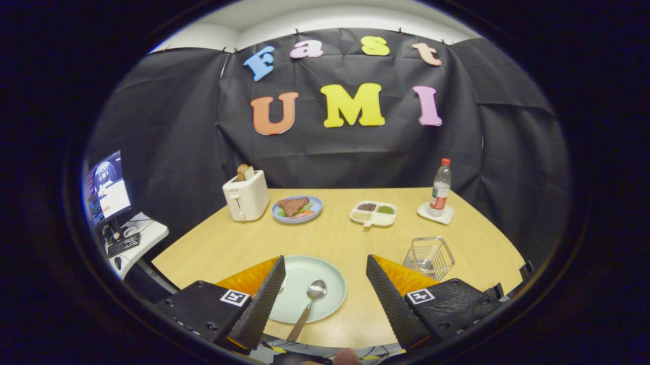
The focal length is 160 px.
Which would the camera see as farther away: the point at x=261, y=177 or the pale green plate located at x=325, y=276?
point at x=261, y=177

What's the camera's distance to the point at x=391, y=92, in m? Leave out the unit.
0.75

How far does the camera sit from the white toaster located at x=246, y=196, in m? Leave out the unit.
0.50

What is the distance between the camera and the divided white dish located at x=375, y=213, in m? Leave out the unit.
0.54

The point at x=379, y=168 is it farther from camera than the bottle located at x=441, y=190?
yes

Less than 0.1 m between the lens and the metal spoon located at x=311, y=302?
no

